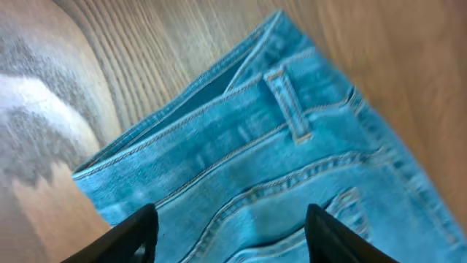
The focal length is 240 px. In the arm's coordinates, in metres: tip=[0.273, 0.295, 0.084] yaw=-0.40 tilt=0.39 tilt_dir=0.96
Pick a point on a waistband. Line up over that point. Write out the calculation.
Waistband: at (204, 139)
Going straight down, the gripper lands at: (222, 164)
Error right in the picture ≈ -0.014 m
Error up in the picture ≈ 0.021 m
Picture right, in the arm's axes = (cos(yaw), sin(yaw)) = (cos(-0.40), sin(-0.40)) = (0.921, -0.389)
Picture up, in the arm's axes = (-sin(yaw), cos(yaw)) = (0.389, 0.921)
Move = error right × picture right + error up × picture up = -0.014 × (0.921, -0.389) + 0.021 × (0.389, 0.921) = (-0.005, 0.025) m
New position = tip + move = (0.273, 0.295) + (-0.005, 0.025) = (0.268, 0.320) m
Distance to move = √((-0.005)² + 0.025²) = 0.025 m
Lined up before moving (within 0.02 m)? 0.025 ≥ 0.02, so no
